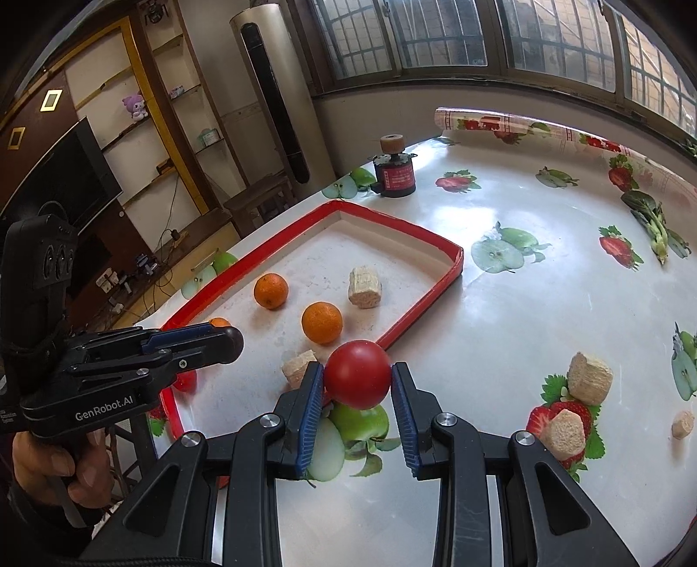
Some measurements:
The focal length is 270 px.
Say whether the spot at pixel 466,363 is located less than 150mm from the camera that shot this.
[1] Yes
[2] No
2

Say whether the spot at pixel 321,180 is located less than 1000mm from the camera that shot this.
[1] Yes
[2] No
2

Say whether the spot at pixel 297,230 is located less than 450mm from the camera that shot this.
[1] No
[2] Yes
2

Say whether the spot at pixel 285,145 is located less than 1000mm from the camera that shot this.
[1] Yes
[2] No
2

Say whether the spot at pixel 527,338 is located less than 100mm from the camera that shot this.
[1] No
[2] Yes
1

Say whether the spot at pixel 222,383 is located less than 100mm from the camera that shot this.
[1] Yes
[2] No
2

